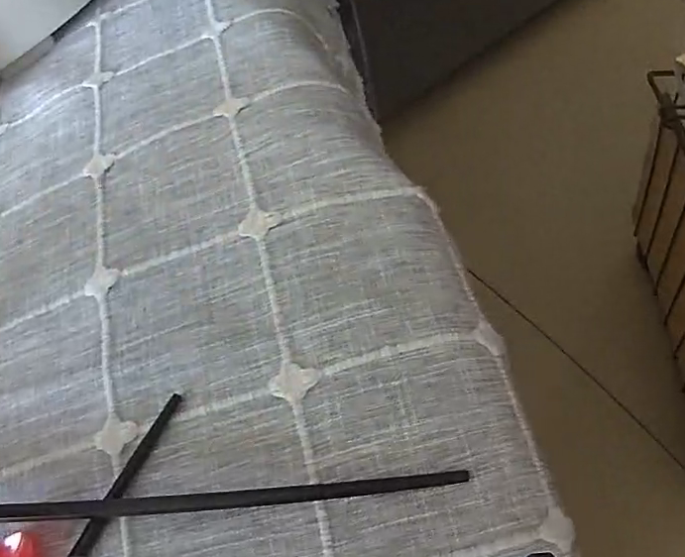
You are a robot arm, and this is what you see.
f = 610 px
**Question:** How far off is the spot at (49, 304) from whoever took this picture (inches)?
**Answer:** It's roughly 9.7 in from the lens.

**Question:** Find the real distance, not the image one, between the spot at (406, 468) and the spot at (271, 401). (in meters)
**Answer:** Roughly 0.052 m in a straight line.

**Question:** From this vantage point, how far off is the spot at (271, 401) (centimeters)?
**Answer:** Approximately 20.3 cm.

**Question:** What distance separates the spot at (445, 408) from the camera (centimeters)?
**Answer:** The camera is 19.1 cm from the spot at (445, 408).

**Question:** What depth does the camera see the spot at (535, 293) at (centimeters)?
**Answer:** Depth: 53.7 cm.

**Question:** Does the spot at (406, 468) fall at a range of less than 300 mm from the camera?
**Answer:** yep

